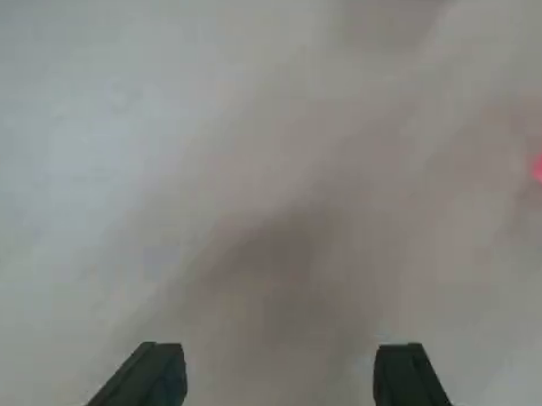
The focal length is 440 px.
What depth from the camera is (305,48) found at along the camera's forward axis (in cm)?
28.4

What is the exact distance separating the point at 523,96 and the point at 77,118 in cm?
30.7

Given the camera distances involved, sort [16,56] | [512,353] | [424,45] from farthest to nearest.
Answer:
[512,353] > [424,45] > [16,56]

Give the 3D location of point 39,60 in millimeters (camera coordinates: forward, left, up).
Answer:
(256, 127, 79)

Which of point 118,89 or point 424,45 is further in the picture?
point 424,45

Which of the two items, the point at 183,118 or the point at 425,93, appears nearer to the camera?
the point at 183,118

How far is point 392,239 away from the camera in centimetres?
31.0

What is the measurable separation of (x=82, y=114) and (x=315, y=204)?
15.0 centimetres

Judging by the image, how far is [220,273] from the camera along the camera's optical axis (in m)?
0.29

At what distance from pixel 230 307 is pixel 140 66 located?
15.8 cm

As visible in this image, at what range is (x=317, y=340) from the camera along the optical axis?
1.008 ft

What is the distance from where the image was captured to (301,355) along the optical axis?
0.31 metres

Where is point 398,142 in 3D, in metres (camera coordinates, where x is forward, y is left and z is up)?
(0.303, -0.089, 0.042)

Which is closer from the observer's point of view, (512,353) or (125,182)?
(125,182)

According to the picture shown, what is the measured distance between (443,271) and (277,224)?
0.13 meters

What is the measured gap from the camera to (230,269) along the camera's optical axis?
0.29 metres

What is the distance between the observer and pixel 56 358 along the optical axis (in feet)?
0.90

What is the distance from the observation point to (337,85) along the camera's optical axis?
0.29 metres

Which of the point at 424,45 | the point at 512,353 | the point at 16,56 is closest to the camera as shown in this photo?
the point at 16,56

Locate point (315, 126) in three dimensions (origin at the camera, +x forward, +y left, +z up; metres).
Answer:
(0.290, -0.029, 0.050)

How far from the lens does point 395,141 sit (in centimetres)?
30.2

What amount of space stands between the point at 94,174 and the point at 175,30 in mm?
97

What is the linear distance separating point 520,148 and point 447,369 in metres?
0.18
